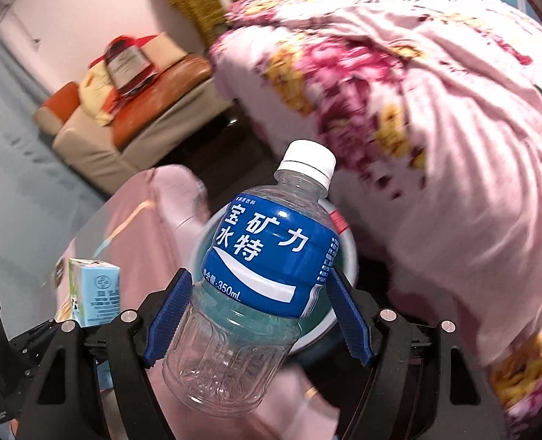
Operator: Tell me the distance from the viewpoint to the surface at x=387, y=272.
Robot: 48.3cm, roughly.
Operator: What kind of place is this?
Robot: It looks like a room in a home, with soft furnishings and floral fabric.
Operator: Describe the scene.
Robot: A gripper with blue fingers is around a clear plastic bottle that has a blue label with white Chinese characters. Below it are a round dish and pink cloth, with a small box at the left edge. Pink floral fabric fills the right side, and an orange and beige seat with items on it is in the background.
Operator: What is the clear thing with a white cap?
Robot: A plastic drink bottle
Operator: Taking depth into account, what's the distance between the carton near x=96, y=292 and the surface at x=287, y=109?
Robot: Roughly 36.5cm in a straight line.
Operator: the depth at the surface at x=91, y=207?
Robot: Somewhere near 88.9cm.
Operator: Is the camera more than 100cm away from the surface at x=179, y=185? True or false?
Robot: false
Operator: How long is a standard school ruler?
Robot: A standard school ruler is about 30 centimetres long.
